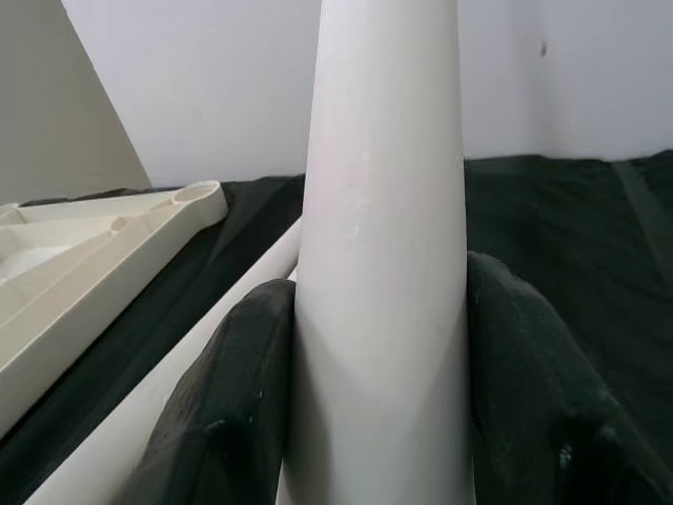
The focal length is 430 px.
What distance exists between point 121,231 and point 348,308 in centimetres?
37.9

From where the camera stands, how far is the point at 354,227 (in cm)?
7.7

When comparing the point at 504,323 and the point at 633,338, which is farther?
the point at 633,338

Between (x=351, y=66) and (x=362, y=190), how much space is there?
0.027m

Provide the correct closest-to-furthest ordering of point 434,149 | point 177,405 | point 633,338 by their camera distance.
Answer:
point 177,405
point 434,149
point 633,338

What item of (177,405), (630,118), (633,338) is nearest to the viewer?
(177,405)

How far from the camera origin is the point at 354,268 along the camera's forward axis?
7.5cm

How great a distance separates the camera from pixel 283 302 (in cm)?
7.8

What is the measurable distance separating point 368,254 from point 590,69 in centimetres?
39.7

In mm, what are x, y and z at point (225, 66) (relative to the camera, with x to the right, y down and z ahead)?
(-131, -216, 503)

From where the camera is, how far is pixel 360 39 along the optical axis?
0.085m

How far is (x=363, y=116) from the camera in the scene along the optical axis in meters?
0.082

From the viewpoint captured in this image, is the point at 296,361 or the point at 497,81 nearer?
the point at 296,361

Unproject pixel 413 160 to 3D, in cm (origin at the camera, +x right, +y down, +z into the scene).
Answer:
(1.5, -1.6, 8.0)

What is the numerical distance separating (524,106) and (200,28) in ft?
1.212

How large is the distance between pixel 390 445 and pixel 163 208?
1.386 feet

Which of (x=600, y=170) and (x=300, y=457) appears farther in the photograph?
(x=600, y=170)

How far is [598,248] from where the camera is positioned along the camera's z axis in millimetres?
282

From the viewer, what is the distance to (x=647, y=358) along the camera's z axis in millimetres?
200

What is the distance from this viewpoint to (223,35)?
0.482 meters

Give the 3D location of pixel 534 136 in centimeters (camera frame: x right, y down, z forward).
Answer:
(19.4, -10.8, 40.8)

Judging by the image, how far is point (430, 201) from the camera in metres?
0.079

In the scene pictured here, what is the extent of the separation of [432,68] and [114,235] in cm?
37.6
